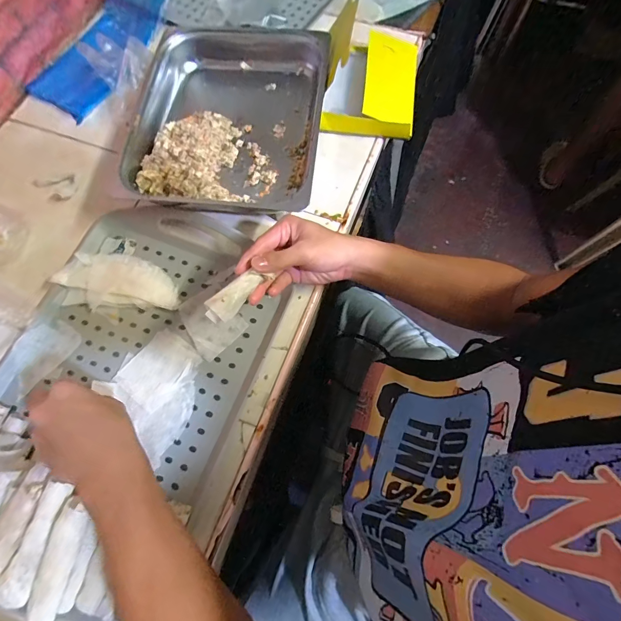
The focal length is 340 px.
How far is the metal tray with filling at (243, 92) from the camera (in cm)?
49.2
